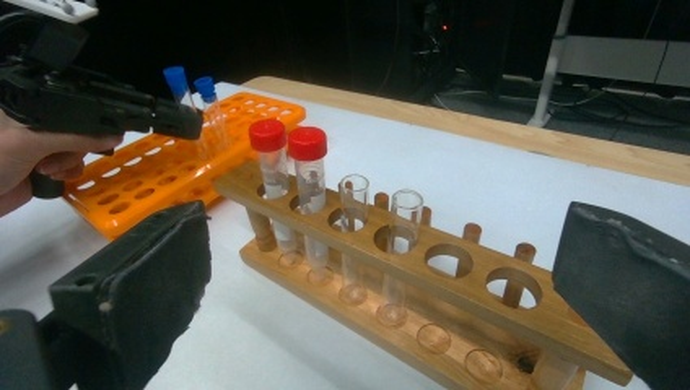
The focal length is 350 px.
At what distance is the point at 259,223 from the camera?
265mm

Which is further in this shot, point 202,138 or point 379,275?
point 202,138

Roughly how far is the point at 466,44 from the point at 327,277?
2001mm

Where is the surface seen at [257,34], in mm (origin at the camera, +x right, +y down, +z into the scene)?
(-378, -711, 1553)

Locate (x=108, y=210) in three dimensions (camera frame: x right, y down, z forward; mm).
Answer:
(-197, 12, 294)

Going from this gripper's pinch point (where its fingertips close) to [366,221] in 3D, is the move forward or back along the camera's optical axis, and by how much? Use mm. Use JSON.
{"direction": "forward", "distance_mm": 84}

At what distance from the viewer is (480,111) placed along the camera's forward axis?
1.802 metres

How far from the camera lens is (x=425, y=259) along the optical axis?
0.573 feet

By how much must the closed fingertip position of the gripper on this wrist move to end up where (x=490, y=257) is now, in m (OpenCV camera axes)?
(0.061, 0.021, 0.055)

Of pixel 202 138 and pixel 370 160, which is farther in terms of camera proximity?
pixel 370 160

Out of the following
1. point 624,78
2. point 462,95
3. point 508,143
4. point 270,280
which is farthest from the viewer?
point 462,95

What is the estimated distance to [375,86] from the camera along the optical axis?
5.415 feet

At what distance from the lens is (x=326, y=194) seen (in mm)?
220

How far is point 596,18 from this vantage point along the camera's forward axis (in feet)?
5.022

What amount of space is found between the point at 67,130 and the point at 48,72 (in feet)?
0.148

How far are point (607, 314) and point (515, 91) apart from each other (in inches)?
84.71

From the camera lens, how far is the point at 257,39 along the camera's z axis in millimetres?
1559

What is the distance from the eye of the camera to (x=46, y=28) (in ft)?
0.770

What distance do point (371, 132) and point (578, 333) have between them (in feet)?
1.148

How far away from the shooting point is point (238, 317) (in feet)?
0.841

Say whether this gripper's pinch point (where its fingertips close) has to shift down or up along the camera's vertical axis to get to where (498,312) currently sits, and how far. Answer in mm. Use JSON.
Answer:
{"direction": "down", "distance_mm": 40}

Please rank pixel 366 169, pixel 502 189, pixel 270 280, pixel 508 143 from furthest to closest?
pixel 508 143
pixel 366 169
pixel 502 189
pixel 270 280

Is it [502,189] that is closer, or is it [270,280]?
[270,280]

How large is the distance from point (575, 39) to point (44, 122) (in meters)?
1.686

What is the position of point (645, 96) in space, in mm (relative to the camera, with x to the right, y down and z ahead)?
(1466, -482, 1703)

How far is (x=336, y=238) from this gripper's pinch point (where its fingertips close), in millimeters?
80

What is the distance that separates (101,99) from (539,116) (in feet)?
5.570
